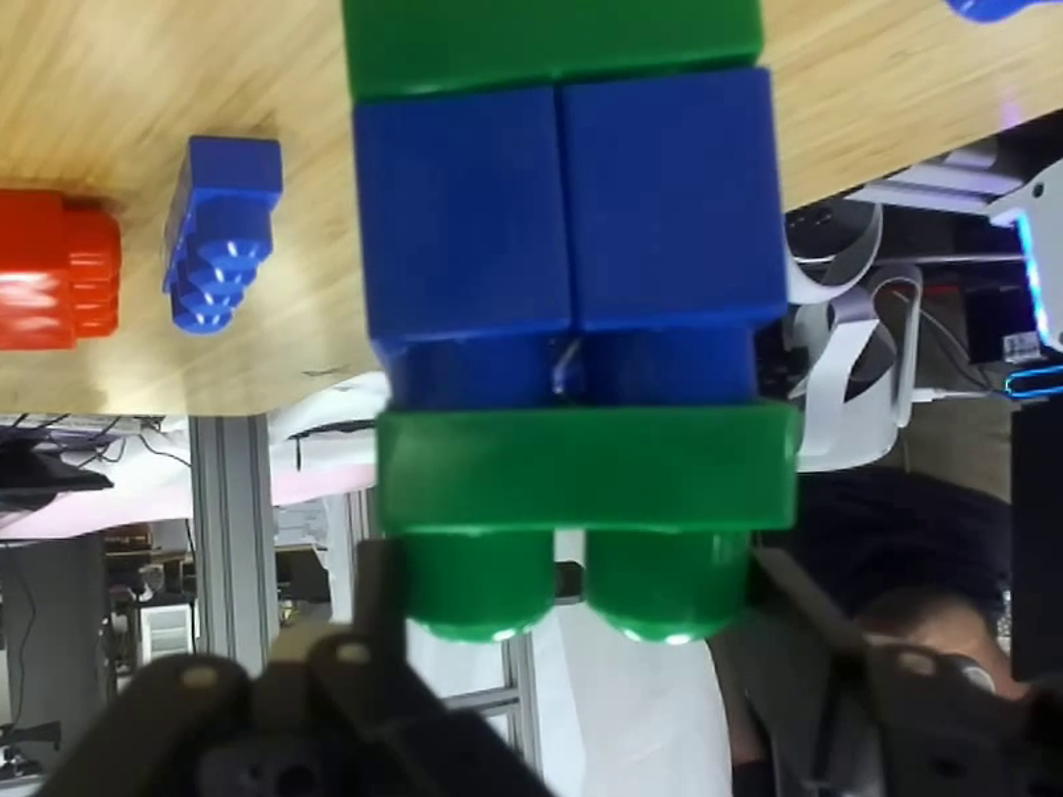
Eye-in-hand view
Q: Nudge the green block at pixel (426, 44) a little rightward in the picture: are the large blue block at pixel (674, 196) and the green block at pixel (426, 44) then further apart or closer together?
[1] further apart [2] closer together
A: 2
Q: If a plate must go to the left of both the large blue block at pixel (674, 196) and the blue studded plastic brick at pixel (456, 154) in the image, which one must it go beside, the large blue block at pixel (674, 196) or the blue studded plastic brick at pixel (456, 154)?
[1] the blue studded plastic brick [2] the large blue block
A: 1
